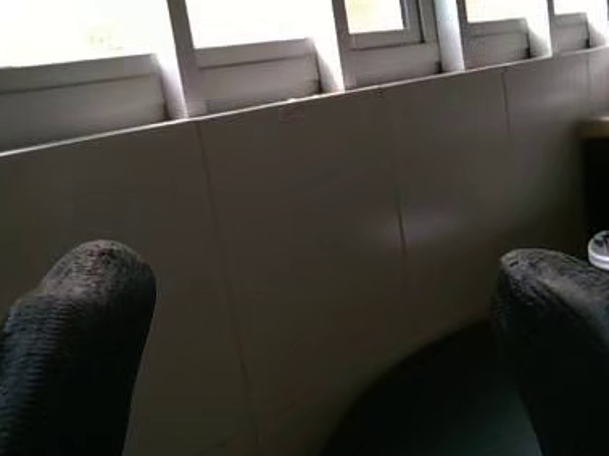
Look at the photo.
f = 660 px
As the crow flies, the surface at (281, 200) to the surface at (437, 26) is 37 cm.
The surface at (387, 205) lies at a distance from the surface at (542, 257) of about 48 cm.
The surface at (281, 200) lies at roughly 49 cm from the camera.
